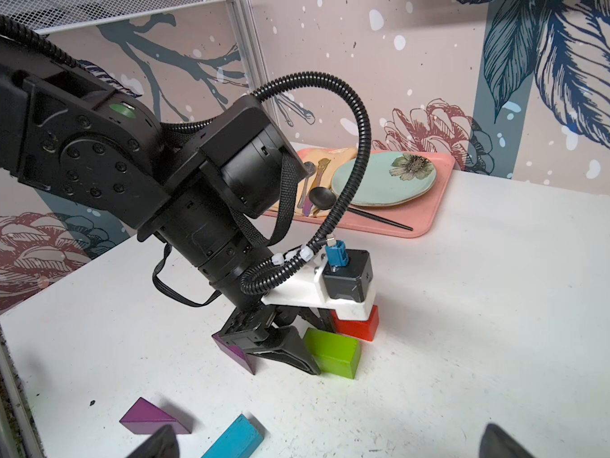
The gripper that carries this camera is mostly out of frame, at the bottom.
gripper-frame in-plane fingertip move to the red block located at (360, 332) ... Right 0.033 meters and down 0.131 meters
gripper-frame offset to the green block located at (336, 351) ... Right 0.005 meters, down 0.127 meters and forward 0.184 meters
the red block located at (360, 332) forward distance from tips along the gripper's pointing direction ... 0.218 meters
